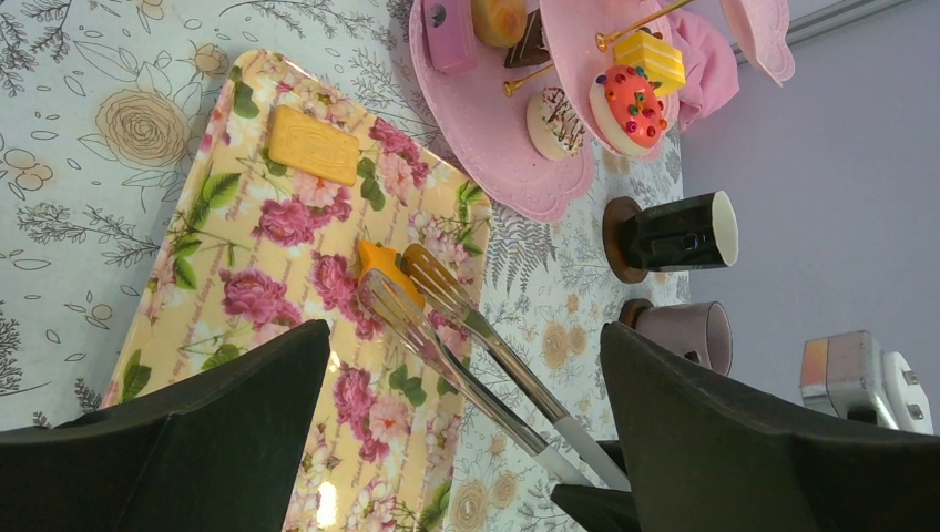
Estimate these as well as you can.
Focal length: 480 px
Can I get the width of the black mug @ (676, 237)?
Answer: Approximately 7.4 centimeters.
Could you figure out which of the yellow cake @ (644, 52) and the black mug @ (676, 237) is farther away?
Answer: The black mug.
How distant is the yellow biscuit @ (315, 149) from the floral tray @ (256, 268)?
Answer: Approximately 8.1 centimeters.
